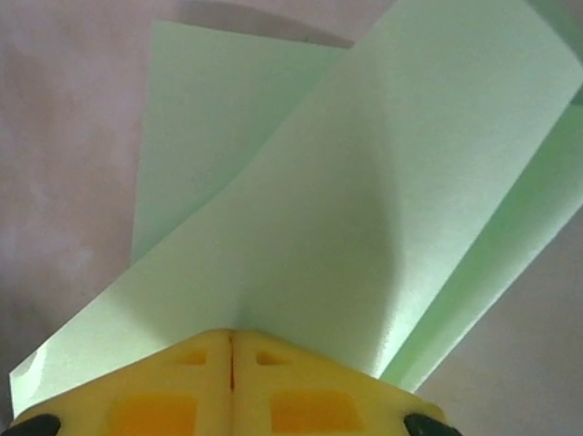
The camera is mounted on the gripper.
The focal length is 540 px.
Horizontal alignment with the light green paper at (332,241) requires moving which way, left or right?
Right, as far as I can tell.

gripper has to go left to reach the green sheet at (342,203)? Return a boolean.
false

